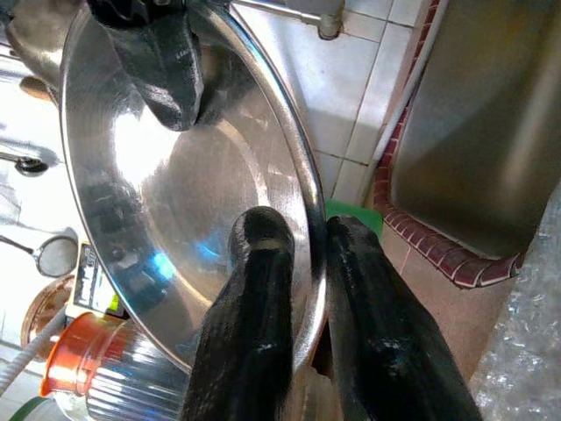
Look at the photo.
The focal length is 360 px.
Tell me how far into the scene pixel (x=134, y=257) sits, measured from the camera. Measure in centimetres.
20.5 cm
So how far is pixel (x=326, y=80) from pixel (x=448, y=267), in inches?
15.8 in
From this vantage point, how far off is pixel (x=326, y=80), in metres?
0.515 m
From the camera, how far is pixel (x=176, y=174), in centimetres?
18.8 cm
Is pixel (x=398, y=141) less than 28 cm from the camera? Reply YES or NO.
NO
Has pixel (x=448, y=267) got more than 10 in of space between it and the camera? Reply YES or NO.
NO
